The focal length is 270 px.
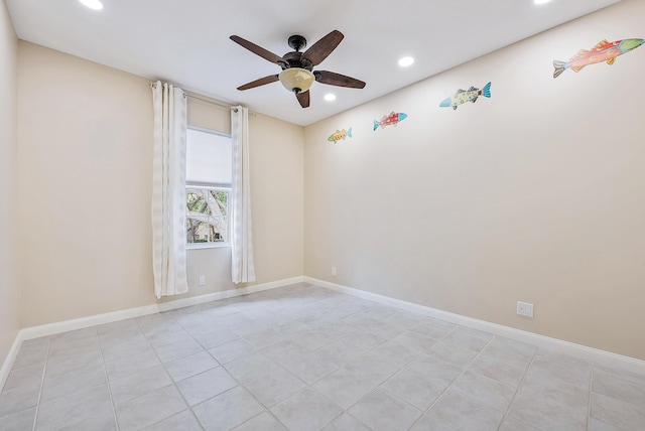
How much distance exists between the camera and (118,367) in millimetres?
2188

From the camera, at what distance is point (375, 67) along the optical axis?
311cm

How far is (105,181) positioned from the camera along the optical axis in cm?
310

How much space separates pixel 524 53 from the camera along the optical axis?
2.61 m

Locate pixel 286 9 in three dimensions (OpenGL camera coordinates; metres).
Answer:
(-0.29, 1.70, -2.24)

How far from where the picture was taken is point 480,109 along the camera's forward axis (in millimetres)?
2891

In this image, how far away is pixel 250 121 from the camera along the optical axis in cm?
436

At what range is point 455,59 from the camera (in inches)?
116

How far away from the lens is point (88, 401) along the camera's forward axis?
5.83 feet

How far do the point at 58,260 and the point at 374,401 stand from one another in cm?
333

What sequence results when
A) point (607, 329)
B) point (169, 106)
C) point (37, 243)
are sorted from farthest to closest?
point (169, 106) → point (37, 243) → point (607, 329)

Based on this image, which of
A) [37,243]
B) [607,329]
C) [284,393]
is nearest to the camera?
[284,393]

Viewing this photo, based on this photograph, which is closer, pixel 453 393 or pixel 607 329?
pixel 453 393

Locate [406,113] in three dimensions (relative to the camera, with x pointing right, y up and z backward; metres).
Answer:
(1.09, 1.32, -3.52)

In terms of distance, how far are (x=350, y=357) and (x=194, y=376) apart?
49.1 inches

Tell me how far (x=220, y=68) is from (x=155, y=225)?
200cm

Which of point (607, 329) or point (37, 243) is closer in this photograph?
point (607, 329)

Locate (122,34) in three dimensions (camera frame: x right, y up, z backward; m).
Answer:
(-1.88, 1.70, -2.56)

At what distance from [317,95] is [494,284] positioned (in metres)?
3.15

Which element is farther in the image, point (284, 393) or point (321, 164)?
point (321, 164)

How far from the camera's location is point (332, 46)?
221 cm

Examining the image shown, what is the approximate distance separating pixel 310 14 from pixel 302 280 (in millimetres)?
3992

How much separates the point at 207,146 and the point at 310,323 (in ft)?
9.38
